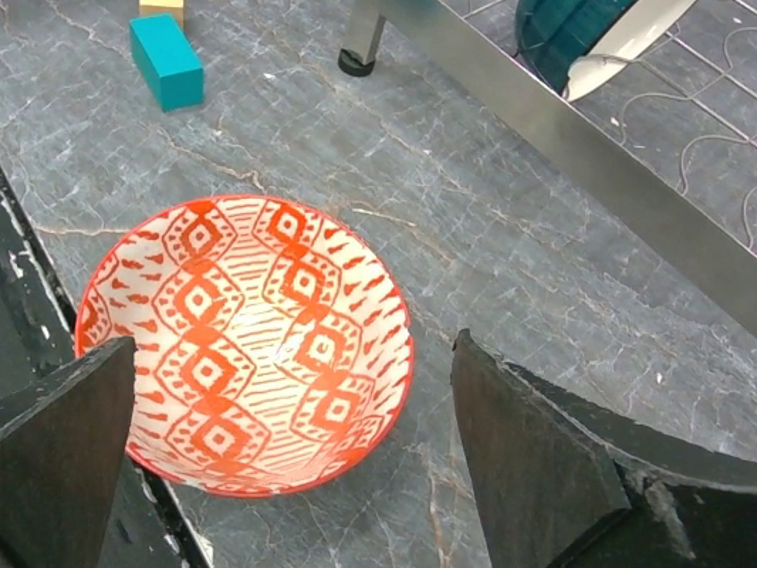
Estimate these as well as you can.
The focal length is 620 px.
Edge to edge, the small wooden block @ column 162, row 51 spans 3 cm.
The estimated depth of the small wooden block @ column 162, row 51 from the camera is 33 cm.
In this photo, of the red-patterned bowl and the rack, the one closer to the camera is the red-patterned bowl.
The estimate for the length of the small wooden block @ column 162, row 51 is 6 cm.
